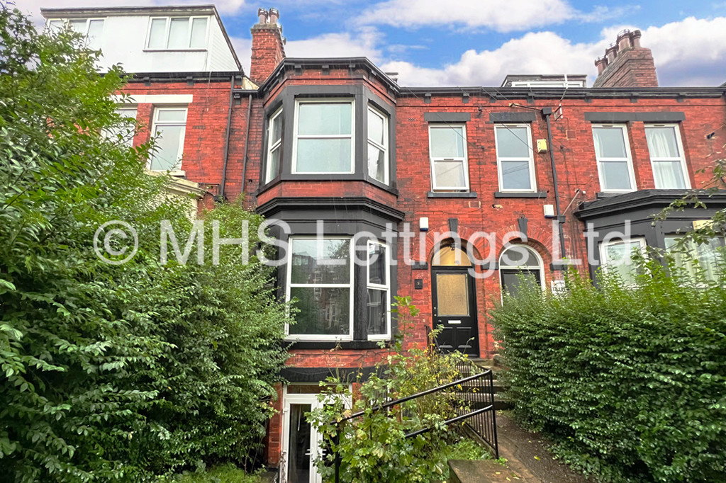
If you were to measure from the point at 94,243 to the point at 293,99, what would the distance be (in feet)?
20.1

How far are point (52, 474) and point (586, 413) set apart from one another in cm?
516

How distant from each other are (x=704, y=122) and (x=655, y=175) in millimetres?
1955

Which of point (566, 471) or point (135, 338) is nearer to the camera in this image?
point (135, 338)

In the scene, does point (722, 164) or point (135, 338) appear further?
point (722, 164)

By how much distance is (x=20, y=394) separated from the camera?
8.37ft

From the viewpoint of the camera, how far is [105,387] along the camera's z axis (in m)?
3.02

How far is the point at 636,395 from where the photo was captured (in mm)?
3684

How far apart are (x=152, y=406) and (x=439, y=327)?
453cm

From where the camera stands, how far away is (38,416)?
271 centimetres

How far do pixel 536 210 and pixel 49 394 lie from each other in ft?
29.1

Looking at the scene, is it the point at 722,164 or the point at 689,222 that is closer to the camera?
the point at 722,164

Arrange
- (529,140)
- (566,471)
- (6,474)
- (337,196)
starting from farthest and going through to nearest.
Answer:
1. (529,140)
2. (337,196)
3. (566,471)
4. (6,474)

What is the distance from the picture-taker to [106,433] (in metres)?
3.37

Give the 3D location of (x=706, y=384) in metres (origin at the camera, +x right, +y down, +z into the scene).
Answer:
(3.04, 1.27, 3.19)

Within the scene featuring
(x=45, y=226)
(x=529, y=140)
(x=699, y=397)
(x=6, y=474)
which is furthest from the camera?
(x=529, y=140)

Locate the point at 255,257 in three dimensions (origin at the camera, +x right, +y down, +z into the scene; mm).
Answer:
(-1963, 291, 6574)

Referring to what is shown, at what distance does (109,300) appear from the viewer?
314 centimetres

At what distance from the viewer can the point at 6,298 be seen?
2.57m

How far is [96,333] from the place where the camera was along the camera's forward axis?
3006 mm

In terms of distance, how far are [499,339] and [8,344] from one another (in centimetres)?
600

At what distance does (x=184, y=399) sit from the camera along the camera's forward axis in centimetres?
427

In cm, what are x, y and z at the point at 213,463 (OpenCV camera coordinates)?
(-206, 307, 498)
